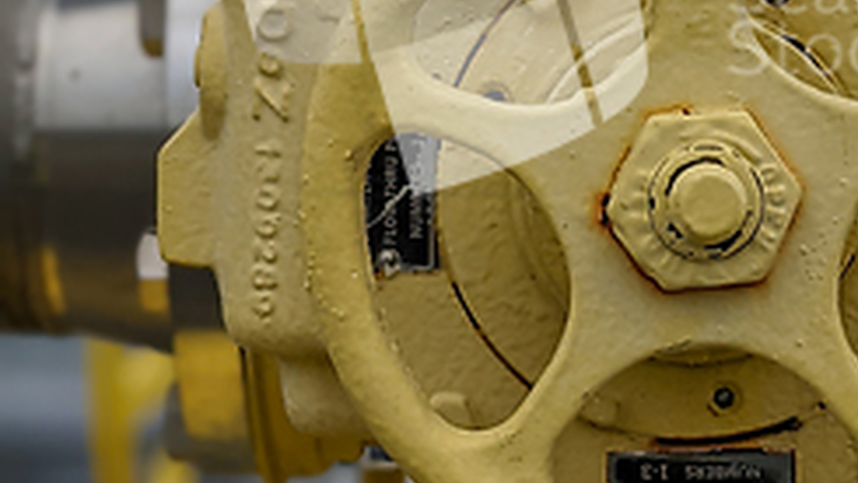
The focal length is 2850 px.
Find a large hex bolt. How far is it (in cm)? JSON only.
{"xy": [702, 201], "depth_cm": 73.1}
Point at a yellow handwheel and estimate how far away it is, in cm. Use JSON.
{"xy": [695, 110], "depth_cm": 75.0}
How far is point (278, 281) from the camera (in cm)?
78.3
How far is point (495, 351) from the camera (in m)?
0.826
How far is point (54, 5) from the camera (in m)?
0.962
